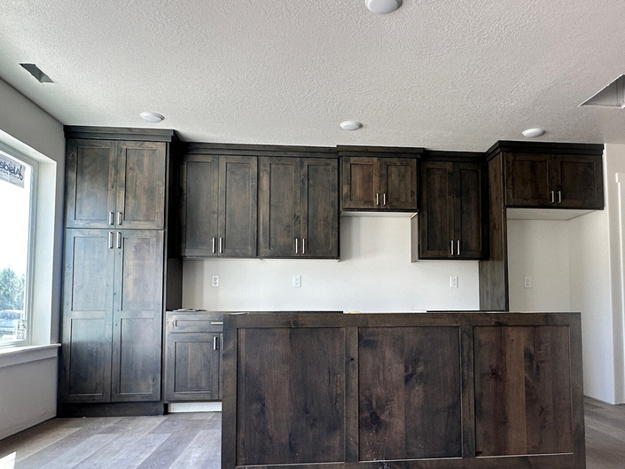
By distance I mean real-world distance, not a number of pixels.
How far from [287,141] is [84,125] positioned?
5.85ft

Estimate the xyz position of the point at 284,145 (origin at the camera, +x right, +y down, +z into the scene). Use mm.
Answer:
(-261, -859, 4877)

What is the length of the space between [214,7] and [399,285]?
3.31 m

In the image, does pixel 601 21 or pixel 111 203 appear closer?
pixel 601 21

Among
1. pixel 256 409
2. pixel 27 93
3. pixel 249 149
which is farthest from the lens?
pixel 249 149

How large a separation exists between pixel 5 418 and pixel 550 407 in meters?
3.64

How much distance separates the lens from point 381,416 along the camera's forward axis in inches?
91.9

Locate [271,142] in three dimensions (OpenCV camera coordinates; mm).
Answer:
(-377, -879, 4811)

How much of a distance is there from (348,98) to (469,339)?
211 cm

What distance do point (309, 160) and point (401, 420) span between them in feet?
10.1

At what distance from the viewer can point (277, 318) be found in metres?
2.39

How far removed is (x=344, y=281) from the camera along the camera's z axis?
16.7ft

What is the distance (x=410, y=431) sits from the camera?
2.33 metres

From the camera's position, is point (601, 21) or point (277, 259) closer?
point (601, 21)

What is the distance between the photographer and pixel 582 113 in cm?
385

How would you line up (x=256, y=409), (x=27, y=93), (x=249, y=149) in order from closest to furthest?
1. (x=256, y=409)
2. (x=27, y=93)
3. (x=249, y=149)

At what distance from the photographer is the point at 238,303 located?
500cm

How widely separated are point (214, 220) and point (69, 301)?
143cm

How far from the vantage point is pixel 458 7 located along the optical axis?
253 cm

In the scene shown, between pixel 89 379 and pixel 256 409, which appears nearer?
pixel 256 409

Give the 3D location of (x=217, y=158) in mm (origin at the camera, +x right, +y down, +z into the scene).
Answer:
(-906, -727, 4881)

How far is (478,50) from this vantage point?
2.95 meters

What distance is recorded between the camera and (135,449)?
319 centimetres
